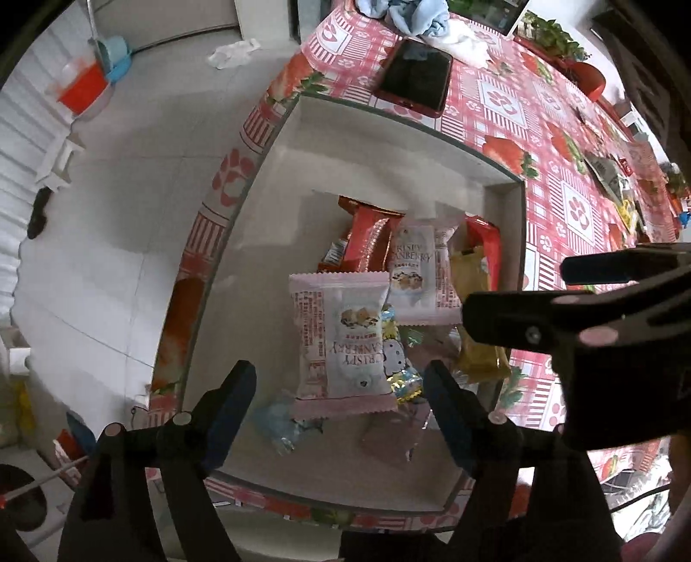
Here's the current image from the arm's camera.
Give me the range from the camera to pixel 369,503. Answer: Roughly 152 millimetres
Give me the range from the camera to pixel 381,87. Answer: Roughly 214 millimetres
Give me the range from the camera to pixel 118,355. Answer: Roughly 663 millimetres
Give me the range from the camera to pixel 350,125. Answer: Roughly 196 millimetres
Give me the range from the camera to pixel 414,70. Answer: Roughly 224 millimetres
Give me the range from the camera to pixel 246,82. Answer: Roughly 832 millimetres
